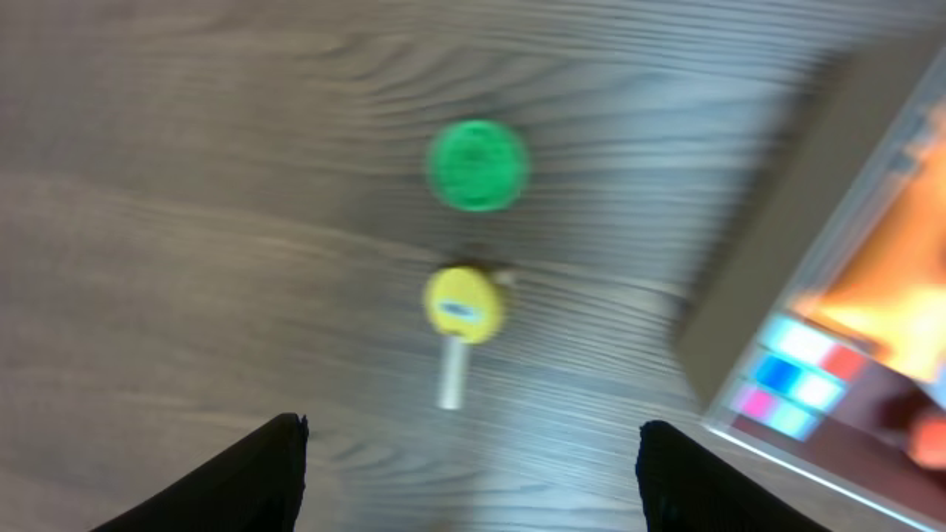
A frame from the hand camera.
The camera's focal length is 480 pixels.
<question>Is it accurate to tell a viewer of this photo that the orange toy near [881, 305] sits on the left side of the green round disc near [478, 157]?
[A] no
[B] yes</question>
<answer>[A] no</answer>
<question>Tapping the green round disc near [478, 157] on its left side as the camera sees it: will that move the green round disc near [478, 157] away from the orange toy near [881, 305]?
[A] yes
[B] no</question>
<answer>[B] no</answer>
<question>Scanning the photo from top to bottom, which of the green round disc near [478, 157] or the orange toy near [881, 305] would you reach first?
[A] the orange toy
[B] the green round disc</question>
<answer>[B] the green round disc</answer>
